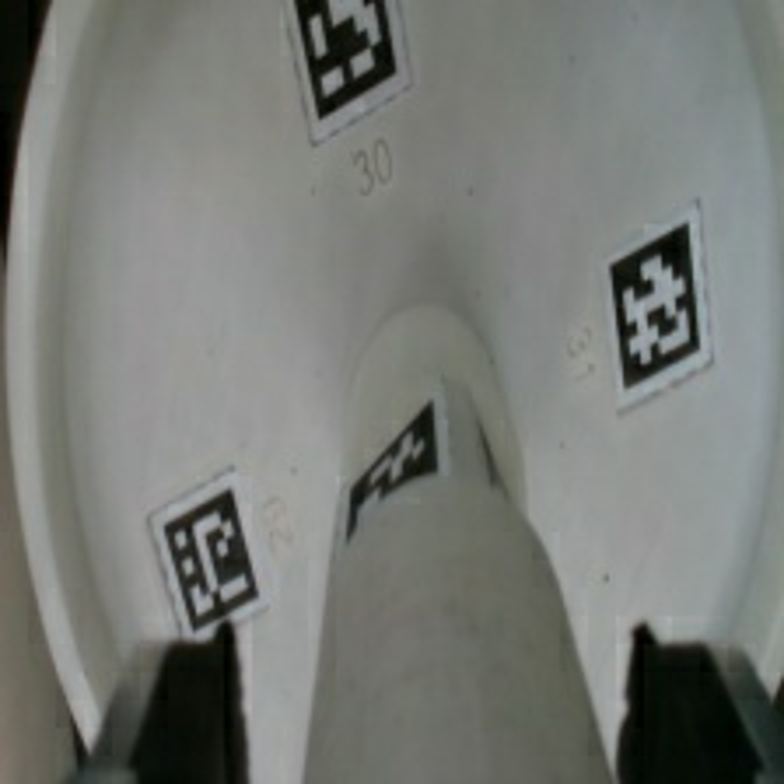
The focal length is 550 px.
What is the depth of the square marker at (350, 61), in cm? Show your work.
Actual span ≈ 2.5 cm
Edge pixels: (298, 72), (404, 51)
Span in the image = √((404 - 298)² + (72 - 51)²) = 108 px
Depth = focal length × actual span / span in the image = 550 × 2.5 / 108 = 12.7 cm
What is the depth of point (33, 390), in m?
0.132
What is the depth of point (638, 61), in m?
0.128
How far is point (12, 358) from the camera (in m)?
0.129
